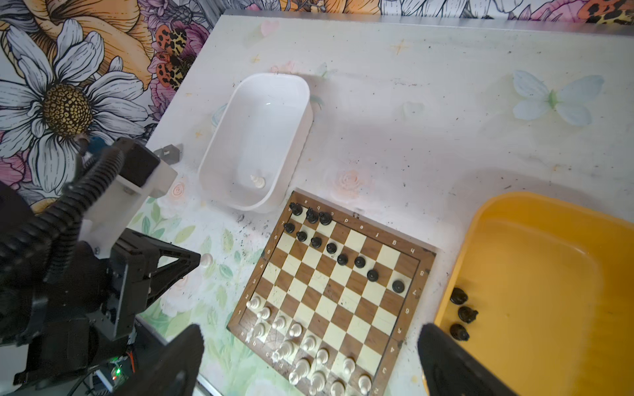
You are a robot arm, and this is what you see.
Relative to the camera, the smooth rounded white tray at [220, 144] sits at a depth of 16.9 inches.
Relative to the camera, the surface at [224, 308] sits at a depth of 15.3 inches.
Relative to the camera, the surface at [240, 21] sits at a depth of 23.6 inches.
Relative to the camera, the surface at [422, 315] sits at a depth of 11.8 inches.
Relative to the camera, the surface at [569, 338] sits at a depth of 9.9 inches.
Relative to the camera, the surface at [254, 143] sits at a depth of 18.3 inches.
